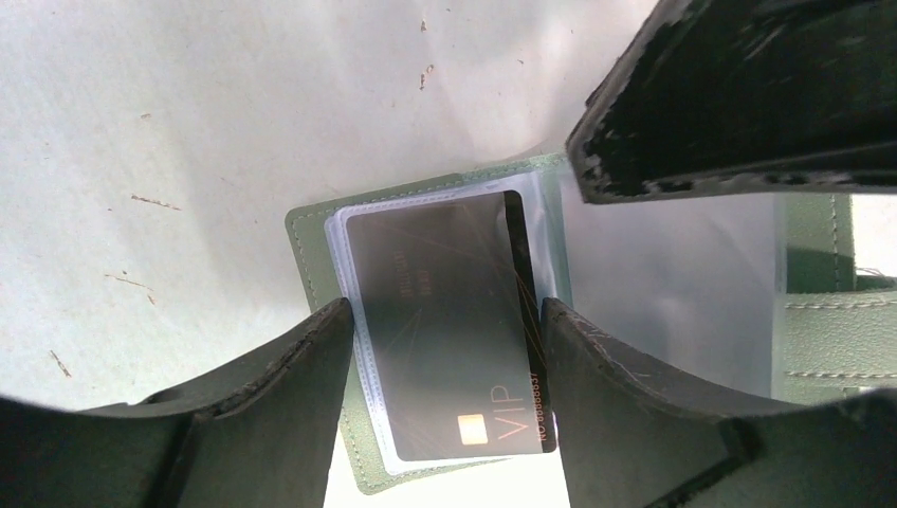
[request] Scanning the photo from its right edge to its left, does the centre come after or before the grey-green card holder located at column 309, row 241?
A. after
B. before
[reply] B. before
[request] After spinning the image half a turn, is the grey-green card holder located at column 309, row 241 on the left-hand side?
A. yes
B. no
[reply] B. no
